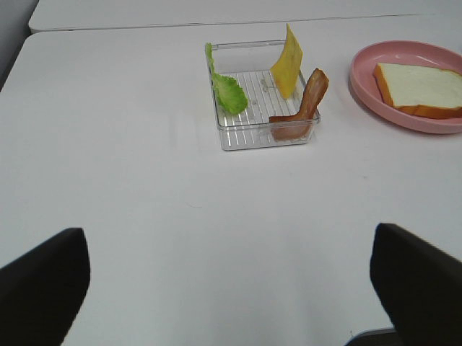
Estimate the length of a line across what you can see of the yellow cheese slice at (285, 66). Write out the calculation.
Actual span ≈ 8.5 cm
Edges: (279, 90), (294, 34)
Span in pixels = √((294 − 279)² + (90 − 34)²) = 58 px
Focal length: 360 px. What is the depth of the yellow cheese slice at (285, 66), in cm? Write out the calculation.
Distance from the camera = focal length × actual span ÷ span in pixels = 360 × 8.5 ÷ 58 = 52.8 cm
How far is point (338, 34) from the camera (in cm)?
67.5
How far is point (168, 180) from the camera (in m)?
0.445
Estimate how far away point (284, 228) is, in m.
0.403
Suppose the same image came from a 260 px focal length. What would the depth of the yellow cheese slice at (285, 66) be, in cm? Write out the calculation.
Distance from the camera = focal length × actual span ÷ span in pixels = 260 × 8.5 ÷ 58 = 38.1 cm
